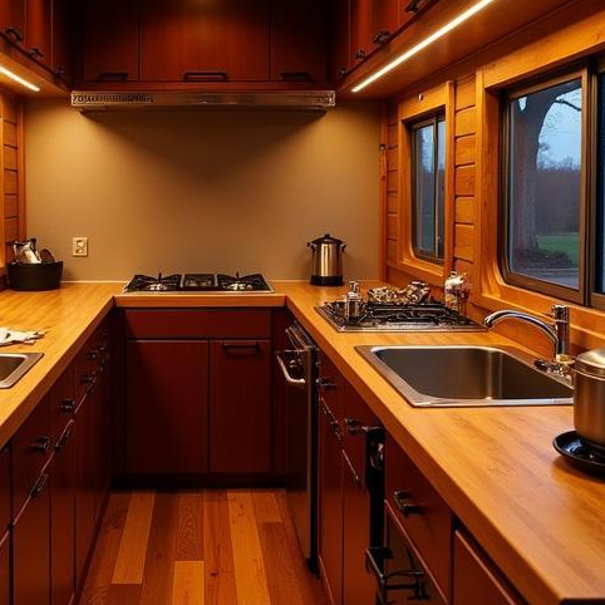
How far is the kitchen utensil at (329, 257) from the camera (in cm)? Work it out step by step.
Edges: (327, 233), (327, 286)
Actual size ≈ 27.2 cm
Size in the image = 286 - 233 = 53 px
Focal length ≈ 860 px
Distance = focal length × actual size / size in the image = 860 × 27.2 / 53 = 441.4 cm
